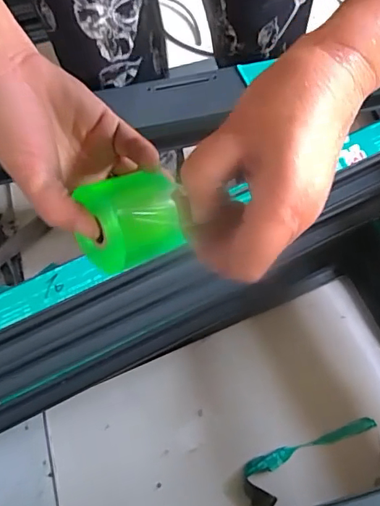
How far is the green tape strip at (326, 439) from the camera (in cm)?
83.5
